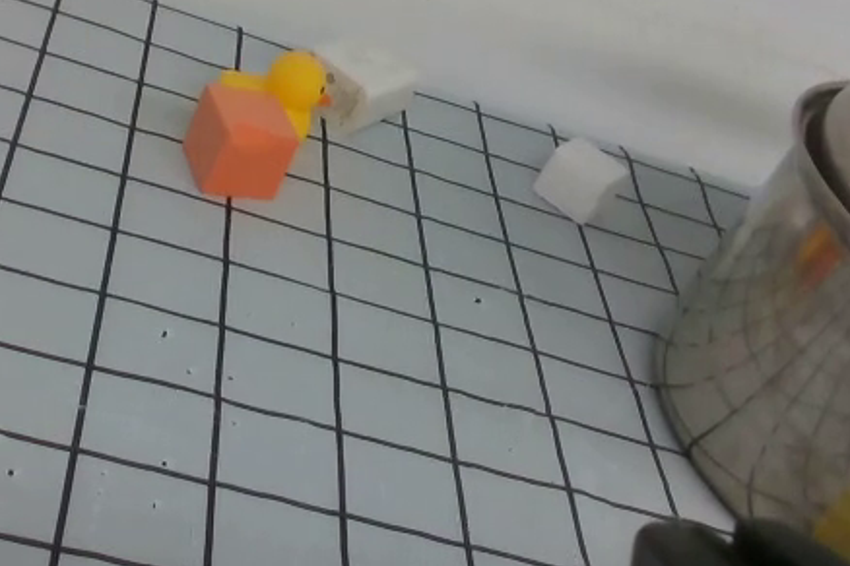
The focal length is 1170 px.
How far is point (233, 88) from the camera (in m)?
0.55
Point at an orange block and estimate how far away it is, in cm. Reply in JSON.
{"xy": [239, 140], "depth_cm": 52.3}
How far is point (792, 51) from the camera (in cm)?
70.6
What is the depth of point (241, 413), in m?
0.44
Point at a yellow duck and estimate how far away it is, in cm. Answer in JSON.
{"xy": [295, 78], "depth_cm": 58.3}
